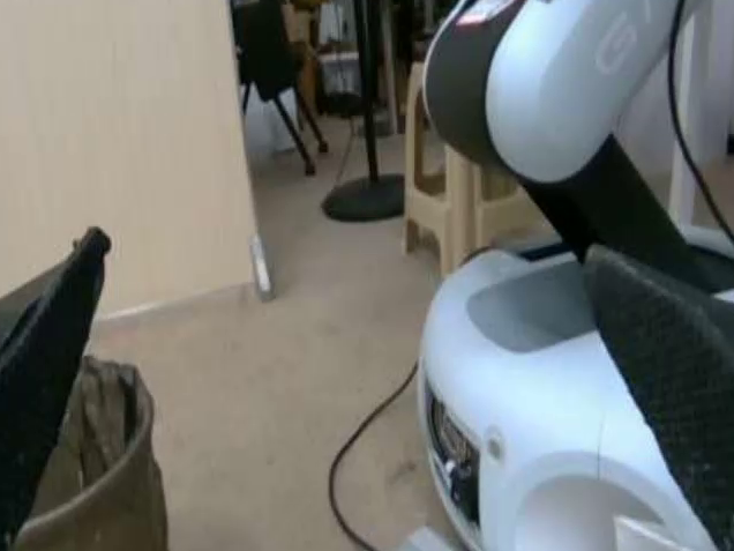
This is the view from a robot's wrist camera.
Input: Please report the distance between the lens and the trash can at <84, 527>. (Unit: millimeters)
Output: 480
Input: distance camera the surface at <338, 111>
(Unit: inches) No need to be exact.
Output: 142
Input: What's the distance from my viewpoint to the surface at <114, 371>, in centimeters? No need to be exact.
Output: 64
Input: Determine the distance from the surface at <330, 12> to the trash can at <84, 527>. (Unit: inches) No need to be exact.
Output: 155
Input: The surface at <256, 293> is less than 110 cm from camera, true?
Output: No
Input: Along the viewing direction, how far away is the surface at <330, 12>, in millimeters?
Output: 4080
